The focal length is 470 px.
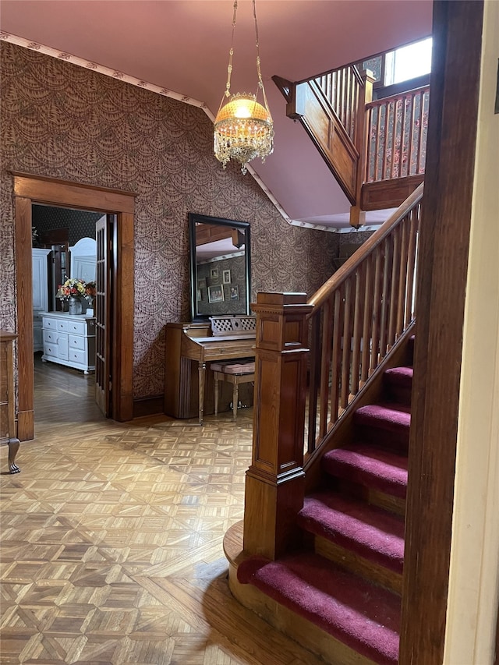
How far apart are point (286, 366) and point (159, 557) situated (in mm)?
1227

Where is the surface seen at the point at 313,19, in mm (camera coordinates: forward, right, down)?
(3348, 455, -2213)

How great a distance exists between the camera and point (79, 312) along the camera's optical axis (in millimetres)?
7910

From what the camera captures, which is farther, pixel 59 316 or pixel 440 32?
pixel 59 316

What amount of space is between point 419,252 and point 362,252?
1706 mm

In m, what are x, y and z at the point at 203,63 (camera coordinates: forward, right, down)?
(4.19, -0.40, -2.38)

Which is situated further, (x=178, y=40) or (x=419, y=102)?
(x=419, y=102)

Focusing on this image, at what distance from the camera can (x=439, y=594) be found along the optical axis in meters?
0.71

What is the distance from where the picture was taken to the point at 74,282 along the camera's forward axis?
764 centimetres

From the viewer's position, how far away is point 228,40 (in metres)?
3.73

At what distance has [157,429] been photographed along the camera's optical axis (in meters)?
4.59

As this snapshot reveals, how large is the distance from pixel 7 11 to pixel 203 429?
12.4 ft

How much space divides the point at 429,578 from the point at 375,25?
12.2ft

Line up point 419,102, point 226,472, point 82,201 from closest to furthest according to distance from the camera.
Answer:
point 226,472 → point 82,201 → point 419,102

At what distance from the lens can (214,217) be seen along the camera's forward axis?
17.8 feet

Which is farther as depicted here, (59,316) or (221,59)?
(59,316)

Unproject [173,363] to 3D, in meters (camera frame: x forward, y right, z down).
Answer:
(4.99, -0.80, 0.33)

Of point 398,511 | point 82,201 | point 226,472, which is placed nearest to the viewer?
point 398,511

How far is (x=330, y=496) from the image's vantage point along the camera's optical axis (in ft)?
7.50

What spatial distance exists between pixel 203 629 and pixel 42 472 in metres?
2.07

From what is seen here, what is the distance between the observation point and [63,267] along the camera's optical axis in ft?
28.6

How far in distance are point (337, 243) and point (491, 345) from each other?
6.90m

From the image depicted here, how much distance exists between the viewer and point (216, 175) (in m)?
5.37
